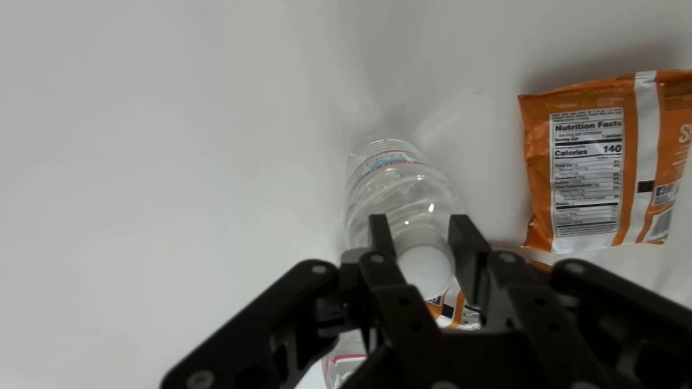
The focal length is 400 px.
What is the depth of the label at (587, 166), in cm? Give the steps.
Real size ≈ 10.3 cm
Edges: (586, 110), (589, 234)
Apparent size = √((589 - 586)² + (234 - 110)²) = 124 px
Distance from the camera = focal length · real size / apparent size = 400 · 10.3 / 124 = 33.2 cm
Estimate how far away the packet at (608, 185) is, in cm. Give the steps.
Real size ≈ 13.7 cm
Edges: (605, 79), (610, 246)
Apparent size = √((610 - 605)² + (246 - 79)²) = 167 px
Distance from the camera = focal length · real size / apparent size = 400 · 13.7 / 167 = 32.8 cm
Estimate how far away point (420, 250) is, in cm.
15.5
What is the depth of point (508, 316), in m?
0.101
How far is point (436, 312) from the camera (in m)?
0.328
